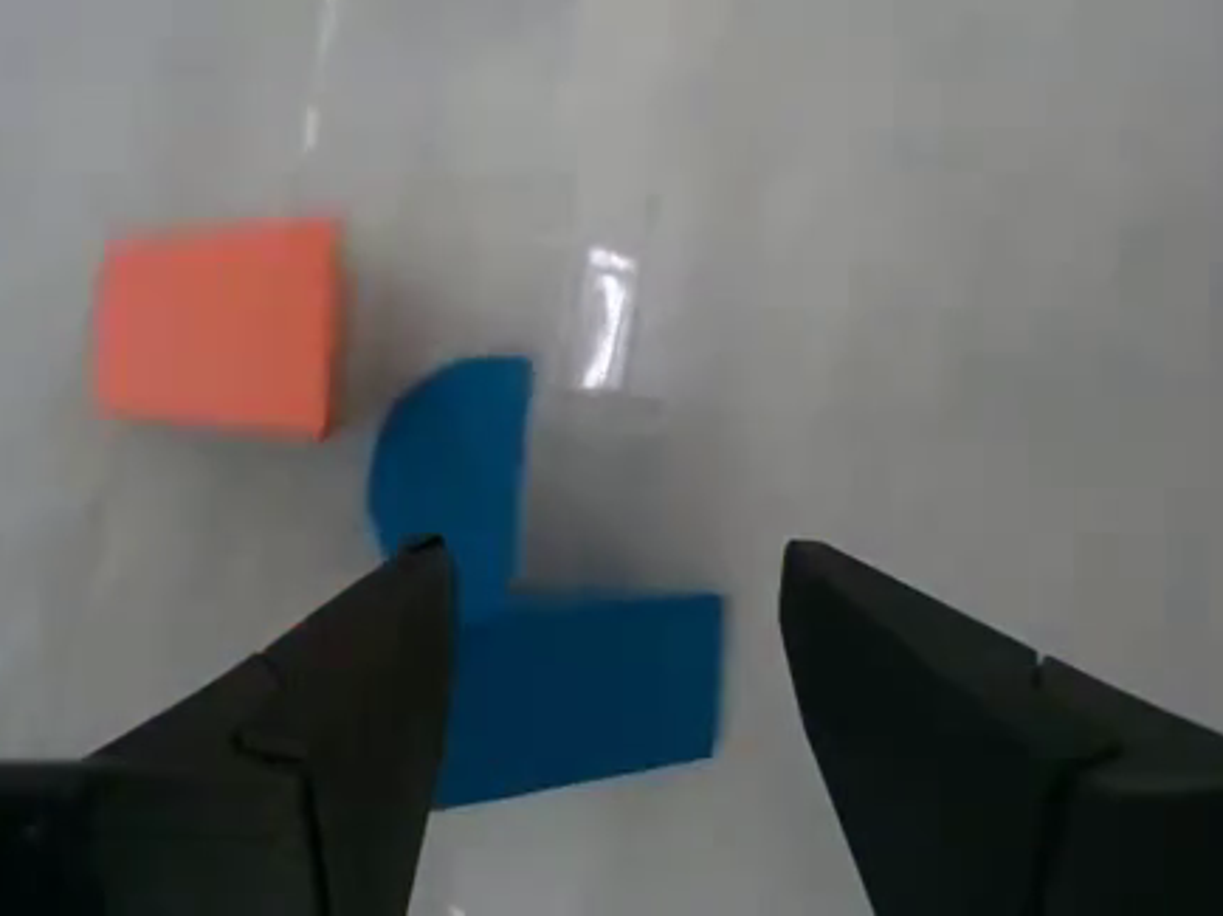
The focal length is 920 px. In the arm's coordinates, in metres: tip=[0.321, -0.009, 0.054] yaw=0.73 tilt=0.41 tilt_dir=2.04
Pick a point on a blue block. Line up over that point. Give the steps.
Blue block: at (576, 691)
Where the gripper would land: (565, 539)
Error right in the image ≈ 0.000 m
Error up in the image ≈ -0.024 m
Image right, in the arm's axes = (cos(yaw), sin(yaw)) = (cos(0.73), sin(0.73)) = (0.745, 0.667)
Image up, in the arm's axes = (-sin(yaw), cos(yaw)) = (-0.667, 0.745)
Move = error right × image right + error up × image up = 0.000 × (0.745, 0.667) + (-0.024) × (-0.667, 0.745) = (0.016, -0.018) m
New position = tip + move = (0.321, -0.009) + (0.016, -0.018) = (0.337, -0.027) m
Distance to move = √(0.016² + (-0.018)²) = 0.024 m
Lined up before the move (within 0.02 m)? 0.024 ≥ 0.02, so no
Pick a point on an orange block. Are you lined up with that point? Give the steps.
Orange block: at (218, 325)
Where the gripper would land: (565, 539)
Error right in the image ≈ -0.053 m
Error up in the image ≈ 0.032 m
Image right, in the arm's axes = (cos(yaw), sin(yaw)) = (cos(0.73), sin(0.73)) = (0.745, 0.667)
Image up, in the arm's axes = (-sin(yaw), cos(yaw)) = (-0.667, 0.745)
Move = error right × image right + error up × image up = -0.053 × (0.745, 0.667) + 0.032 × (-0.667, 0.745) = (-0.061, -0.012) m
New position = tip + move = (0.321, -0.009) + (-0.061, -0.012) = (0.260, -0.021) m
Distance to move = √((-0.061)² + (-0.012)²) = 0.062 m
Lined up (within 0.02 m)? 0.062 ≥ 0.02, so no
